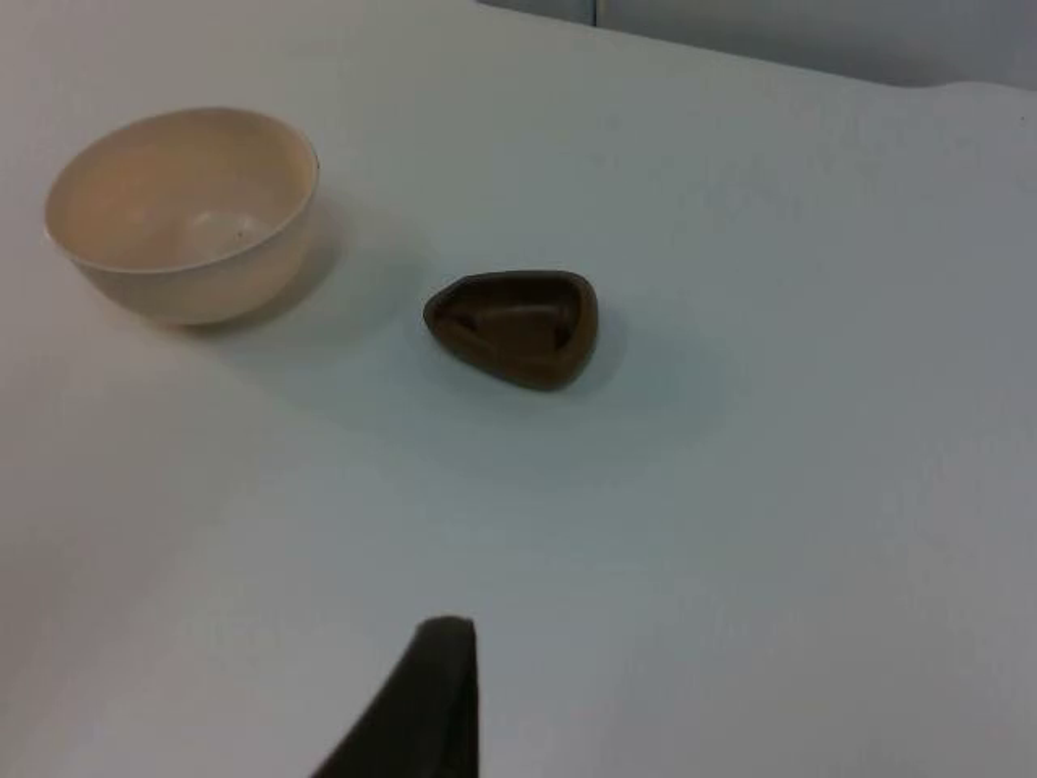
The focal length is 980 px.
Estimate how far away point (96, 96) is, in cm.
73.1
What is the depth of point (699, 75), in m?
0.71
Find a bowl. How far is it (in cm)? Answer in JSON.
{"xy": [182, 211], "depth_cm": 60.4}
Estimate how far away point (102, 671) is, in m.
0.42
